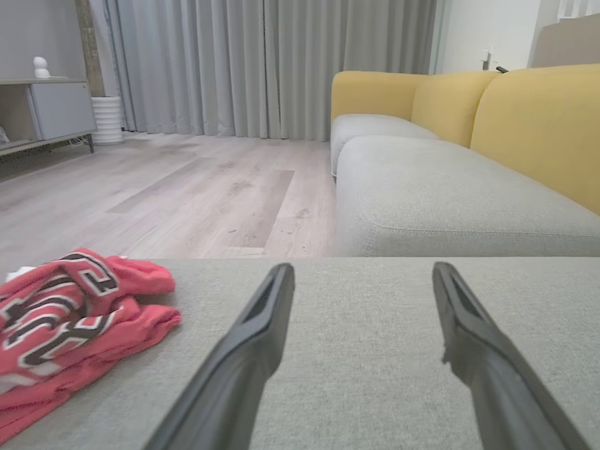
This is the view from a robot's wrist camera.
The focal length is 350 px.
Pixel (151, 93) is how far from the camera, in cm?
365.0 cm
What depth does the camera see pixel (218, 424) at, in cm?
6.1 cm
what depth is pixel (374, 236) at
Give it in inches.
24.9 in
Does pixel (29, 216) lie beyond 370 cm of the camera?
no
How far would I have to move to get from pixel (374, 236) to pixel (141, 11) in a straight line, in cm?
372.3 cm
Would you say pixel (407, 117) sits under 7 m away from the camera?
yes
